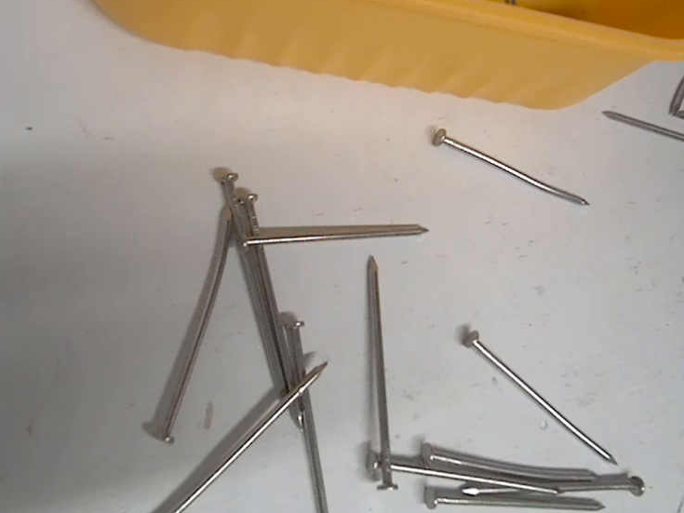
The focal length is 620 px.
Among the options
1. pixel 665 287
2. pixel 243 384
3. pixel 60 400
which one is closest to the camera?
pixel 60 400

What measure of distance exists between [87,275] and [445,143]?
141mm

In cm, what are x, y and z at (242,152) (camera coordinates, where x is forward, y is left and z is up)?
(21.9, 3.6, 3.4)

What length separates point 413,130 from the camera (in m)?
0.25

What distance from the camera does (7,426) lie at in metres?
0.17

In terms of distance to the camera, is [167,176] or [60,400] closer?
[60,400]

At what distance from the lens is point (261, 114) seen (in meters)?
0.23

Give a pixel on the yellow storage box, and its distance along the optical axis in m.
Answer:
[288, 25], 0.197 m

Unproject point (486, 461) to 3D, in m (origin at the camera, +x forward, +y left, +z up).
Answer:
(0.224, -0.050, -0.068)

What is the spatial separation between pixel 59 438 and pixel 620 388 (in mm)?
208

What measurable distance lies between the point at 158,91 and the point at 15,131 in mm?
48

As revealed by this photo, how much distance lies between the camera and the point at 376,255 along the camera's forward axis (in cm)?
22.8

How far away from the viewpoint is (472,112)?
26.2 centimetres

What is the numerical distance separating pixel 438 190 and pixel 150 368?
0.12m

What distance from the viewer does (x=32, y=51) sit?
0.20 meters

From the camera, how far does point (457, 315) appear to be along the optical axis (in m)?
0.23

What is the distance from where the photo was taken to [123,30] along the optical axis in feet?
0.70

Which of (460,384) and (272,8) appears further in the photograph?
(460,384)
